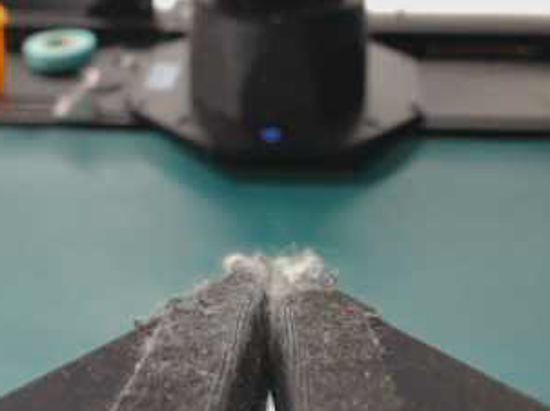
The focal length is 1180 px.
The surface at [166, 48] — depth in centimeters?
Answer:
93.9
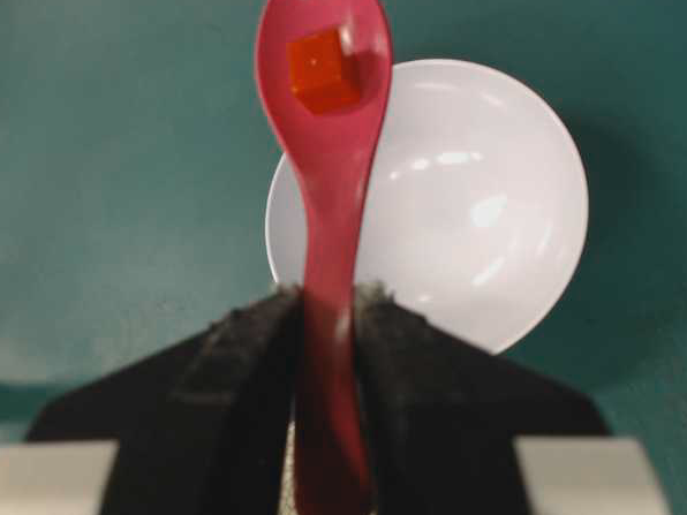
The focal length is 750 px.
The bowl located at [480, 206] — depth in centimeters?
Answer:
39.7
